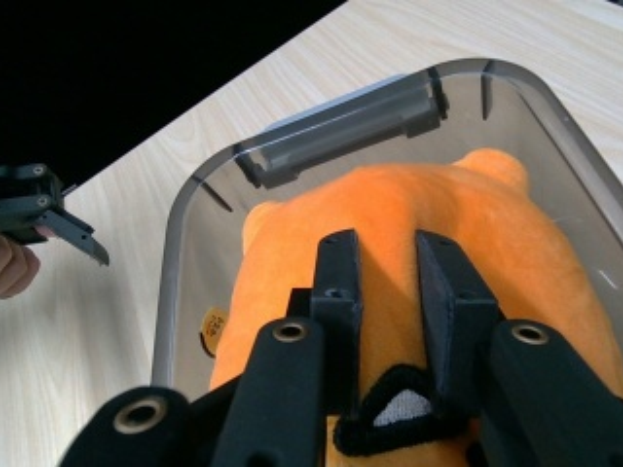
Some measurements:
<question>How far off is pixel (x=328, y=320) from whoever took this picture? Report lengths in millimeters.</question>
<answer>~76 millimeters</answer>
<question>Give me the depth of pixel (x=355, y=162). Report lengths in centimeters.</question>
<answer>~20.9 centimeters</answer>
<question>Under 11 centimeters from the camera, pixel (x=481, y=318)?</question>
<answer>yes</answer>
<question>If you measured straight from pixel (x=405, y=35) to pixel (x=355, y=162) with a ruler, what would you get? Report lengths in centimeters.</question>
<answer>~25.1 centimeters</answer>
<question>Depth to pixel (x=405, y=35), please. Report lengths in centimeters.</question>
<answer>~39.6 centimeters</answer>
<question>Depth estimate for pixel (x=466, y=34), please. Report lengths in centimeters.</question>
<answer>~36.6 centimeters</answer>
